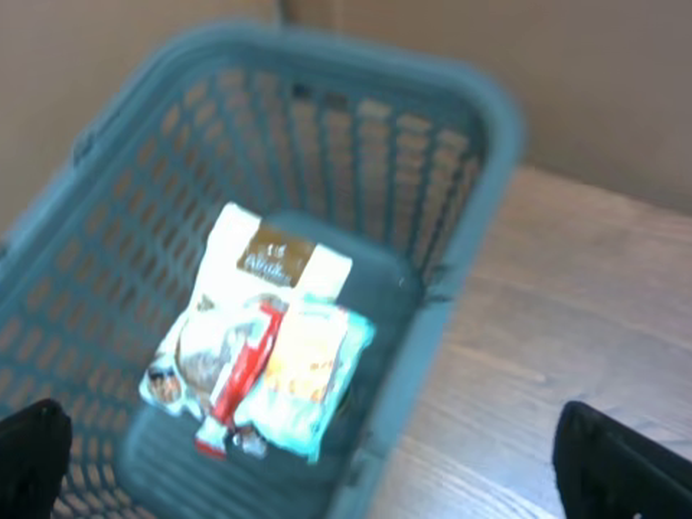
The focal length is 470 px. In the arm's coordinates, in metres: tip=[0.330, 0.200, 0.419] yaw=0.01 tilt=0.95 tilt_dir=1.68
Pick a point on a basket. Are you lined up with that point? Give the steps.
Basket: at (351, 136)
Spot straight below the gripper: (344, 474)
Error right in the picture ~ 0.011 m
Error up in the picture ~ 0.277 m
Picture right, in the arm's axes = (cos(yaw), sin(yaw)) = (cos(0.01), sin(0.01)) = (1.000, 0.010)
Picture up, in the arm's axes = (-sin(yaw), cos(yaw)) = (-0.010, 1.000)
Move = error right * picture right + error up * picture up = 0.011 * (1.000, 0.010) + 0.277 * (-0.010, 1.000) = (0.008, 0.277) m
New position = tip + move = (0.330, 0.200) + (0.008, 0.277) = (0.338, 0.477) m
Length of the move = sqrt(0.008**2 + 0.277**2) = 0.277 m
Lined up (within 0.02 m)? 0.277 >= 0.02, so no
